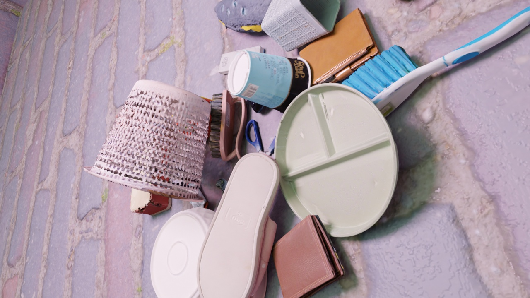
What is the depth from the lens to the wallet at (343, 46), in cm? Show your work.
Opposite edges: (311, 84), (373, 37)
Real size across the line of sight ≈ 13.7 cm
Size in pixels = √((373 − 311)² + (84 − 37)²) = 78 px
Focal length ≈ 380 px
Depth = focal length × real size / size in pixels = 380 × 13.7 / 78 = 66.7 cm
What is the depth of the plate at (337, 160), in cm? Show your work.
Opposite edges: (338, 83), (338, 237)
Real size across the line of sight ≈ 23.3 cm
Size in pixels = 237 − 83 = 154 px
Depth = focal length × real size / size in pixels = 380 × 23.3 / 154 = 57.5 cm
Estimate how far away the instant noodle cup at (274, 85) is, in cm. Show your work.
Opposite edges: (227, 81), (311, 81)
Real size across the line of sight ≈ 15.1 cm
Size in pixels = 311 − 227 = 84 px
Depth = focal length × real size / size in pixels = 380 × 15.1 / 84 = 68.3 cm
